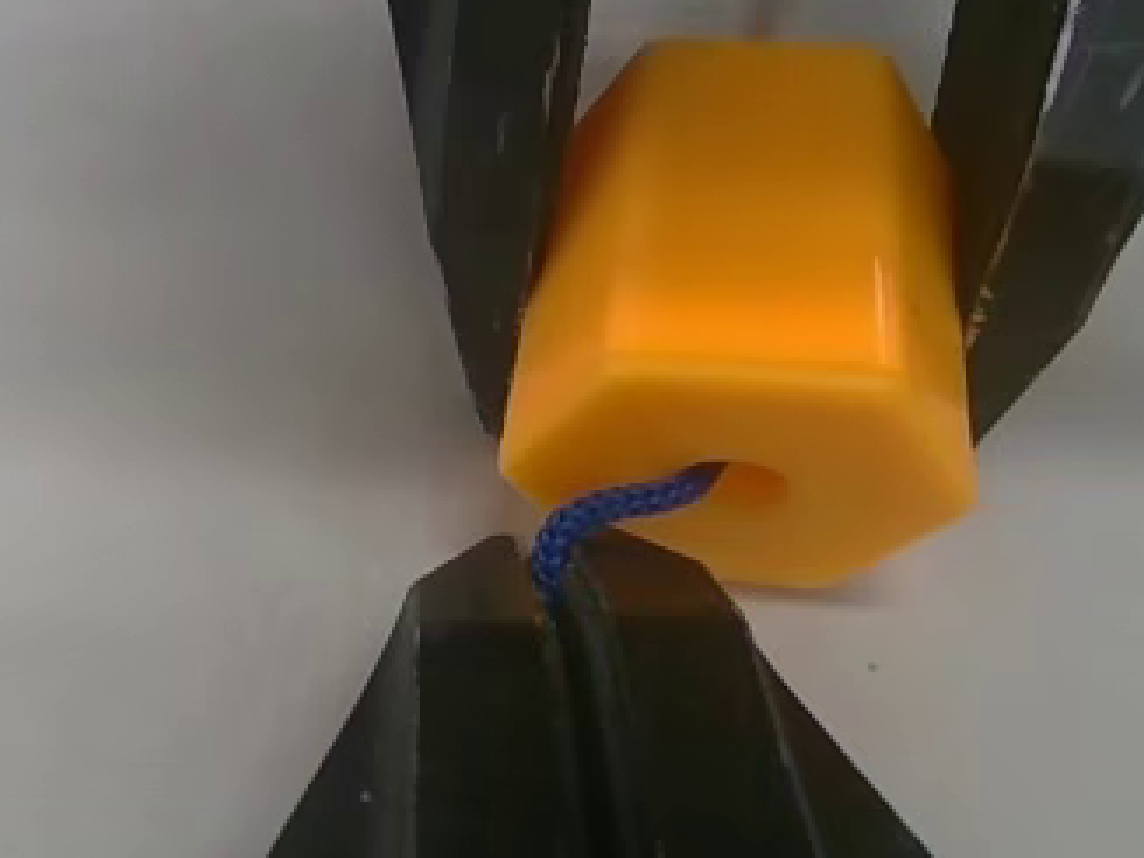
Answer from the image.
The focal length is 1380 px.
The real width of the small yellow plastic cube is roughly 30 millimetres.
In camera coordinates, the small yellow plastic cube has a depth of 85 millimetres.
